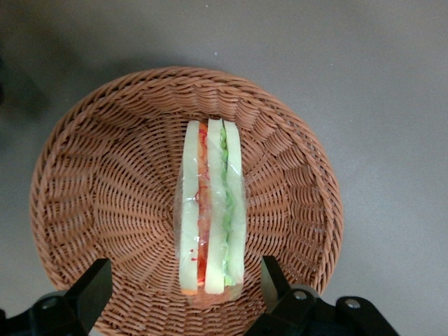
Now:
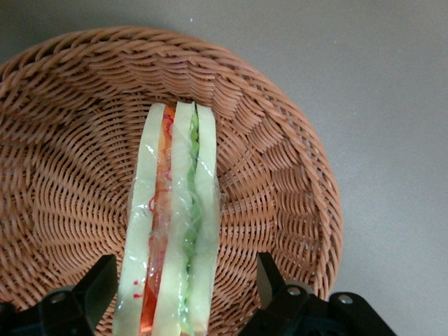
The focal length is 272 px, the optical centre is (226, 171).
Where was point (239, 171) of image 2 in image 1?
[258, 171]
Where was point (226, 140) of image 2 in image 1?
[247, 147]
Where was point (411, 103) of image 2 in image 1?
[398, 110]
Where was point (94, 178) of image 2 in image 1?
[142, 181]
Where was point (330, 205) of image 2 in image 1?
[332, 195]
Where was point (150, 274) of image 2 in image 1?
[201, 245]
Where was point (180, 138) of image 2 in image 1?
[214, 147]
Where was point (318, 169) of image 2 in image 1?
[321, 167]
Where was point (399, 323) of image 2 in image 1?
[399, 297]
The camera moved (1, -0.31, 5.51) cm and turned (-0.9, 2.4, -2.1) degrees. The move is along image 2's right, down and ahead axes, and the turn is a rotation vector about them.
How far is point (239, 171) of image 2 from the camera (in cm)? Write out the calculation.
Match in image 1: (258, 171)
Lens distortion: small
With the camera's turn undone = (258, 171) rotated by (0.9, -2.4, 2.1) degrees = (247, 168)
Disparity in x = 247 - 239 = 8 px, too small to triangulate
Depth ~ 22.5 cm
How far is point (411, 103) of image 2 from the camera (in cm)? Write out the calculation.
Match in image 1: (398, 110)
Lens distortion: small
With the camera's turn undone = (398, 110) rotated by (0.9, -2.4, 2.1) degrees = (385, 113)
Disparity in x = 385 - 411 = -26 px
Pixels from centre = 385 - 226 = 159 px
Depth = (focal length * move right - pixels from centre * move ahead) / disparity = (272 * 1 - 159 * 5.51) / (-26) = (272 - 876.09) / (-26) = -604.09 / (-26) = 23.2 cm
